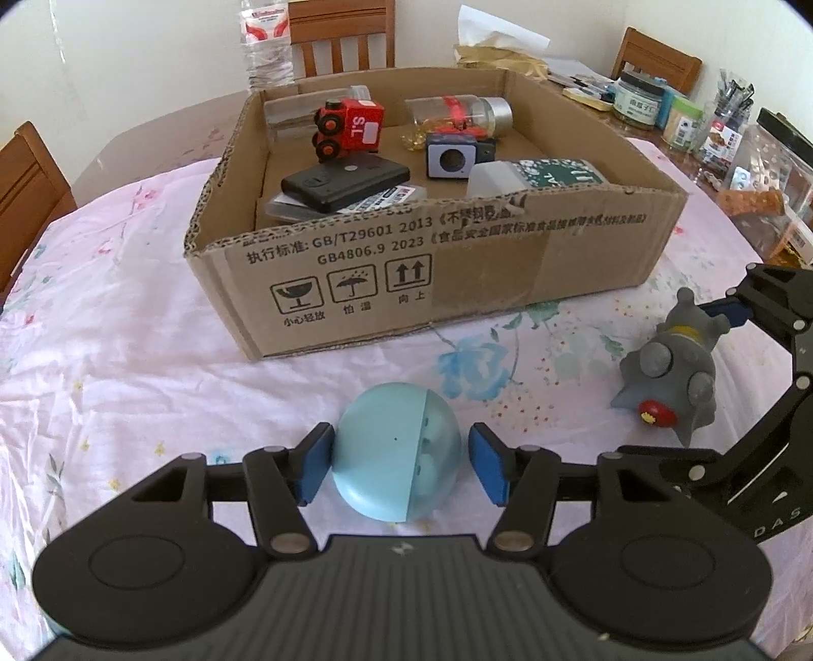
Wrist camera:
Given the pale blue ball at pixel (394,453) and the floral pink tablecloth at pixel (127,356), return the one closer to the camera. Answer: The pale blue ball, by the look of it.
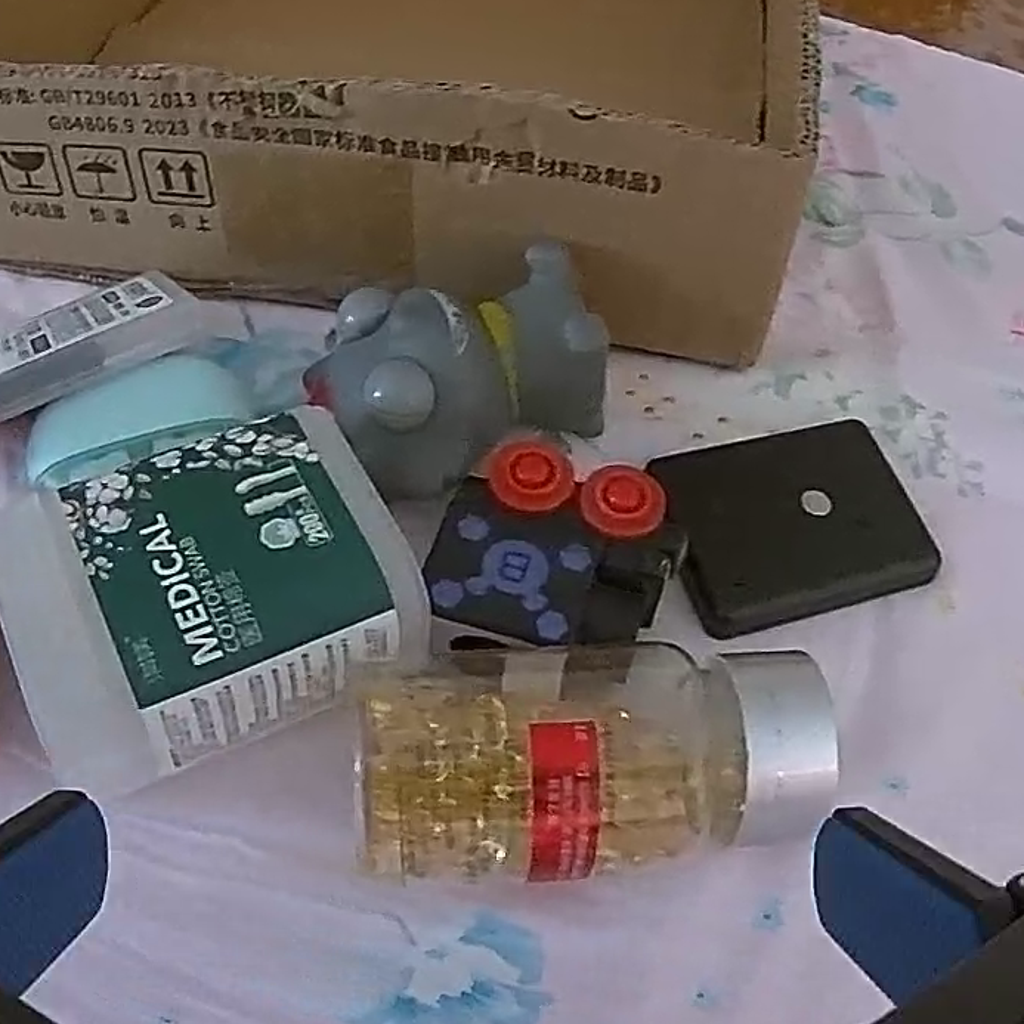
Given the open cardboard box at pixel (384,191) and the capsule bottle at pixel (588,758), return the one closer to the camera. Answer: The capsule bottle, by the look of it.
